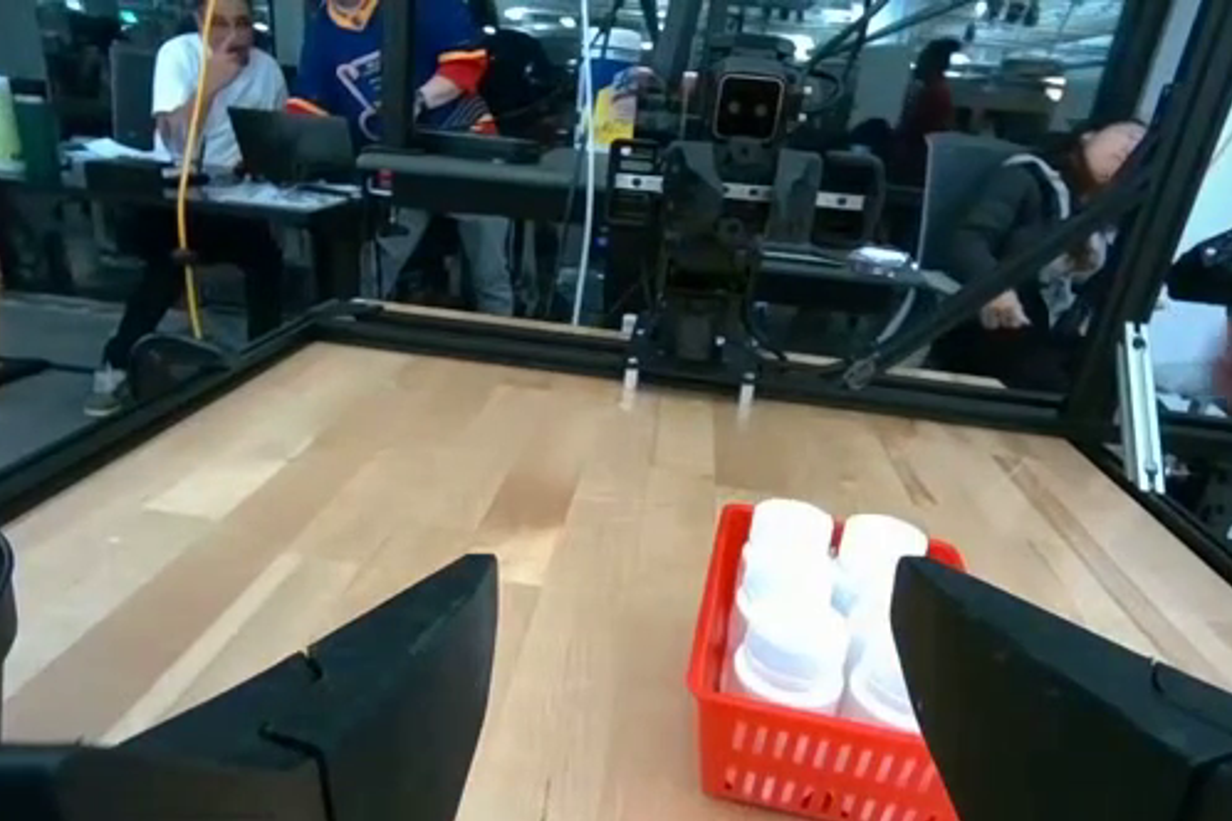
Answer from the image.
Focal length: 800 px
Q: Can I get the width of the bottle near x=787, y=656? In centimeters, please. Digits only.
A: 3.7
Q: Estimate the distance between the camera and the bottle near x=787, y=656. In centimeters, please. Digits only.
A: 29.4
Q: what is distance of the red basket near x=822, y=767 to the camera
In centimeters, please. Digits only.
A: 28.7
